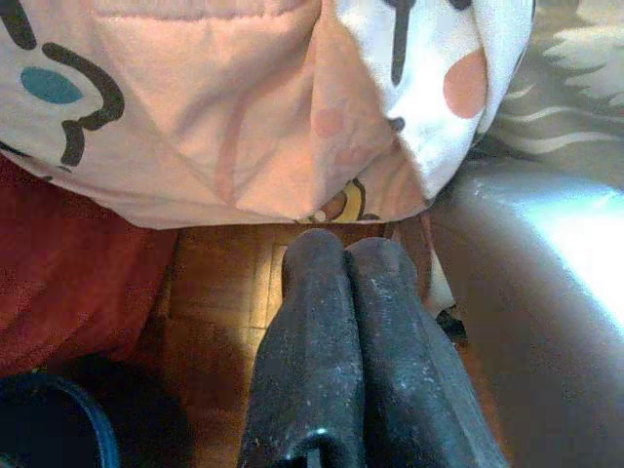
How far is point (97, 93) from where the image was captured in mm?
202

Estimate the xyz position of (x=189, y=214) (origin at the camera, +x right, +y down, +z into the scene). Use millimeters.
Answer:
(-100, -16, 314)

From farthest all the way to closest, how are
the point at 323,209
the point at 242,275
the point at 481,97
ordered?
the point at 242,275 > the point at 323,209 > the point at 481,97

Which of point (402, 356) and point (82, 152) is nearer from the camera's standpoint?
point (402, 356)

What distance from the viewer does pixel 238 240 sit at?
0.614 meters

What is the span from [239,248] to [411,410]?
1.887 feet

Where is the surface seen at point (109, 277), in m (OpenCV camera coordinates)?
(-0.240, 0.051, 0.460)

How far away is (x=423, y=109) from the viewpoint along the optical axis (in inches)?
5.53

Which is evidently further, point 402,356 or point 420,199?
point 420,199

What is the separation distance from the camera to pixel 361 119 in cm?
14.9

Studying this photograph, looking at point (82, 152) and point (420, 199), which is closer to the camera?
point (420, 199)

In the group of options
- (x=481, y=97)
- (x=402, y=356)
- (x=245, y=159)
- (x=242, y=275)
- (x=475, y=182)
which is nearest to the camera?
(x=402, y=356)

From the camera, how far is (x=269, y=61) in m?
0.158

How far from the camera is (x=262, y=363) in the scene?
0.211 ft

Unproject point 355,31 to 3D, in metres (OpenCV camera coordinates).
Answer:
(0.011, -0.056, 0.107)

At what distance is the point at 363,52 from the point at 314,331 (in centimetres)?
8.7

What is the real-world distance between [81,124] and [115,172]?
43 millimetres

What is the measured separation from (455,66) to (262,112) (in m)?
0.087

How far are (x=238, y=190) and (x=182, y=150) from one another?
4.3cm

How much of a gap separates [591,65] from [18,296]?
0.453m

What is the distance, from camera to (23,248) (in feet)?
1.149

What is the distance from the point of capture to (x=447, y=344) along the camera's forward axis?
2.42 inches

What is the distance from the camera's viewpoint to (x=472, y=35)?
13.2cm
